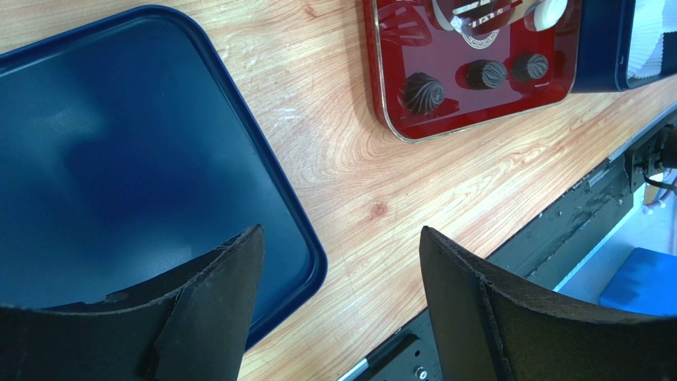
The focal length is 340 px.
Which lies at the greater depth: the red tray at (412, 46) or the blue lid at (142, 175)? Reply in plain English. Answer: The red tray is the more distant one.
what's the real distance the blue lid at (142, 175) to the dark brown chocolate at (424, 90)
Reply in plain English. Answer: Close to 7.3 in.
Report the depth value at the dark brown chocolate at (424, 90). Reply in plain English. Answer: Estimated at 9.6 in.
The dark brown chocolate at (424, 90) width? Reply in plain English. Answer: Maybe 1.1 in.
